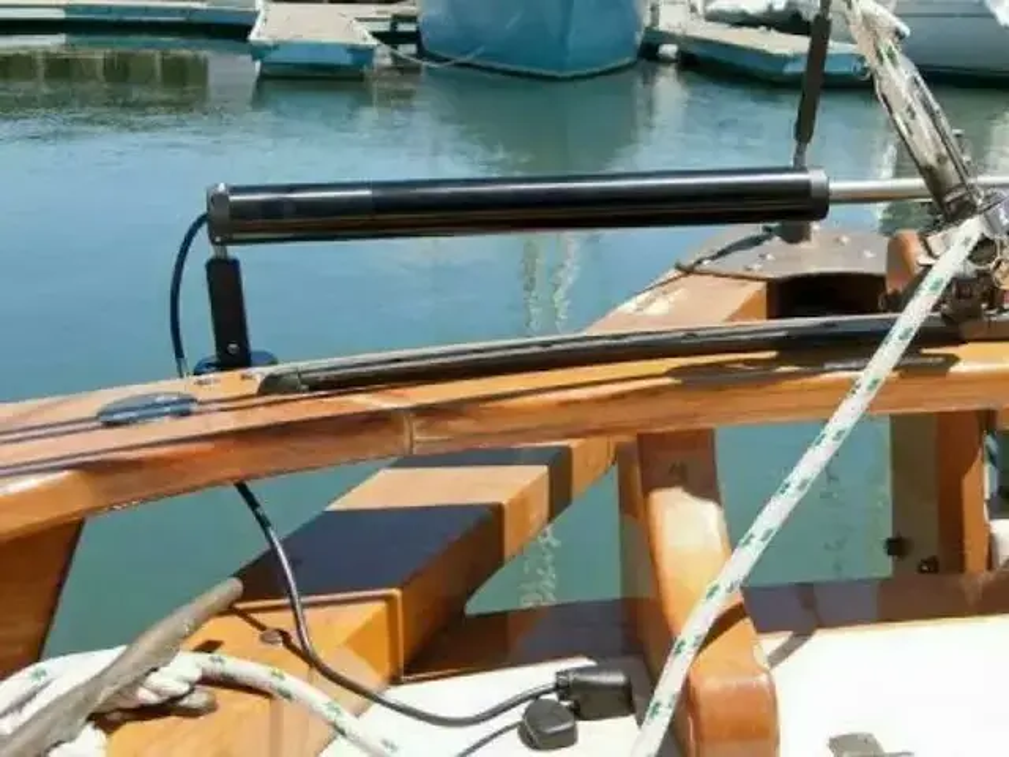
Tip to tip, the black connector @ 596,693 measures about 0.05 m.
Edge to edge, the black connector @ 596,693 spans 0.04 m.
The picture puts the black connector @ 596,693 at a depth of 1.60 m.
